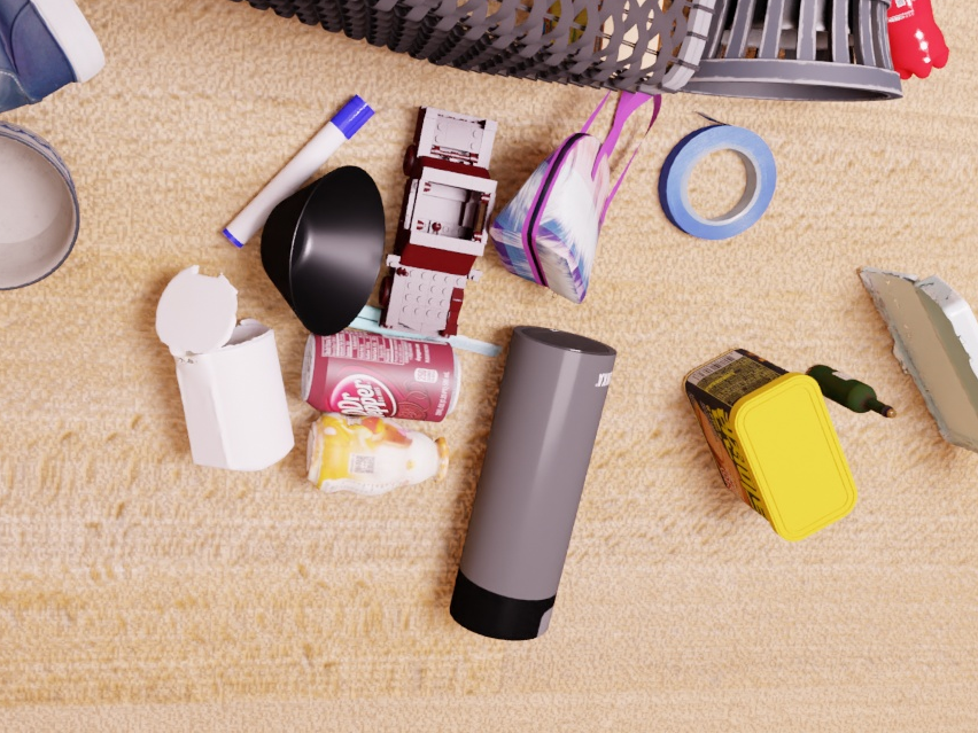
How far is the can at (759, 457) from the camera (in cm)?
85.8
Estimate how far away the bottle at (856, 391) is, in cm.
86.1
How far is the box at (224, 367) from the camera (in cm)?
76.9
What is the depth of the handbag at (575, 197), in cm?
78.5
